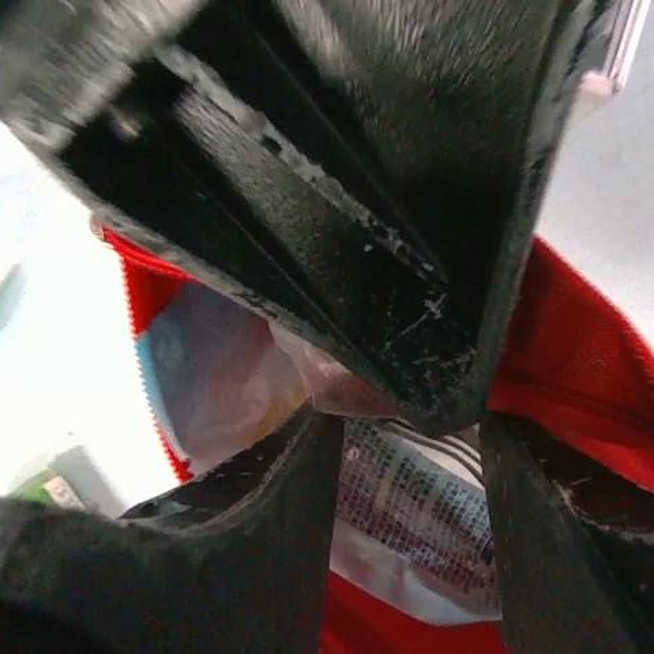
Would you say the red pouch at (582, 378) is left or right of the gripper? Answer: The red pouch at (582, 378)? right.
